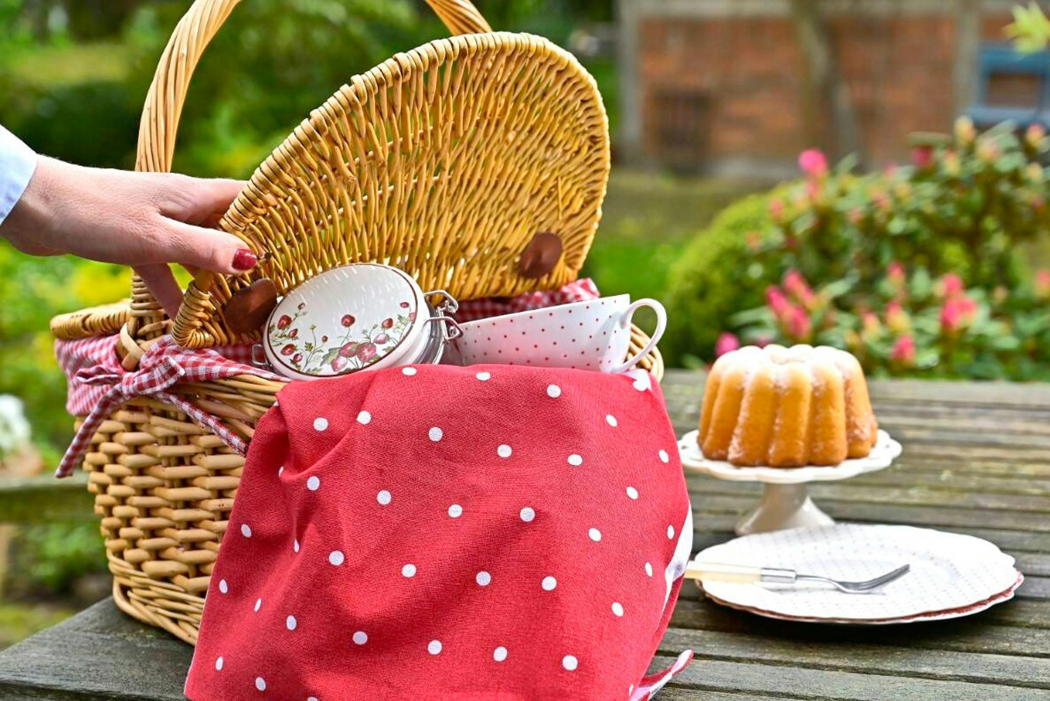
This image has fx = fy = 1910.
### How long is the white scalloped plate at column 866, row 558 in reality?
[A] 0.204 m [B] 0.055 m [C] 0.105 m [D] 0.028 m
A

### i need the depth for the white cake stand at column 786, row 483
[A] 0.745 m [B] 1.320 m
B

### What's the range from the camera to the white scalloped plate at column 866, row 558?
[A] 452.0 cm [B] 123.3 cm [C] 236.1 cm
B

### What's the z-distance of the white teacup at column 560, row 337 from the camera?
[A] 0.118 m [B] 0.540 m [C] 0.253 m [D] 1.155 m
D

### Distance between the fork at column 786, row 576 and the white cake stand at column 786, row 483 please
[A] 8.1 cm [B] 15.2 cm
B

